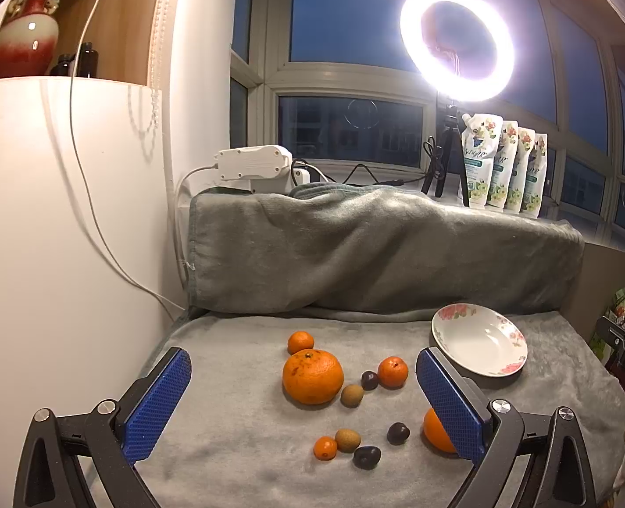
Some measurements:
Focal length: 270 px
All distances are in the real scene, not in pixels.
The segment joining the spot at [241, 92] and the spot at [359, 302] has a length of 889 millimetres.
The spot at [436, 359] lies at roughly 92 millimetres from the camera.
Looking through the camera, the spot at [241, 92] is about 870 millimetres away.
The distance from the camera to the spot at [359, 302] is 450 millimetres.
